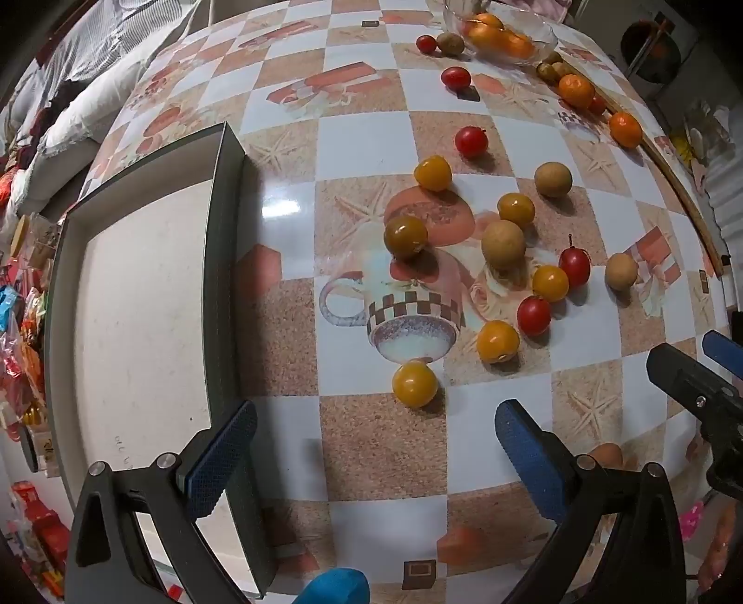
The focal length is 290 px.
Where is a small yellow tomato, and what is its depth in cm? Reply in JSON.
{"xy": [413, 382], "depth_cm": 12.7}
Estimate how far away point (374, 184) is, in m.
0.16
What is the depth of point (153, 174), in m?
0.15
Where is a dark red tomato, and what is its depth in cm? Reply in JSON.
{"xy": [532, 315], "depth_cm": 13.2}
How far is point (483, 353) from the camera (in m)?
0.13
